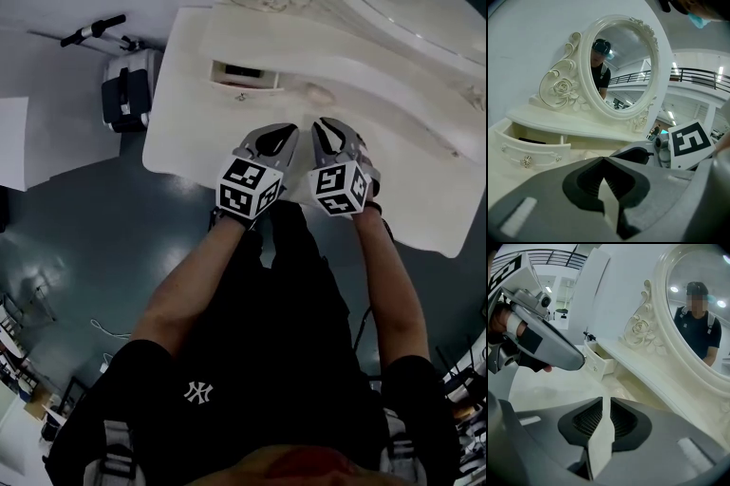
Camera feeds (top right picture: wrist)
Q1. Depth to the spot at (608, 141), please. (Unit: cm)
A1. Roughly 41.0cm

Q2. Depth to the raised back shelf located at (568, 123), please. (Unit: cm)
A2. Roughly 19.8cm

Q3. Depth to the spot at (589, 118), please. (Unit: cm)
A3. Roughly 31.2cm

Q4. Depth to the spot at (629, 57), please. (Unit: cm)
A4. Roughly 355.2cm

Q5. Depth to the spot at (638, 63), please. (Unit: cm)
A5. Roughly 372.6cm

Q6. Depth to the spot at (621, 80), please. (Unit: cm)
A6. Roughly 481.5cm

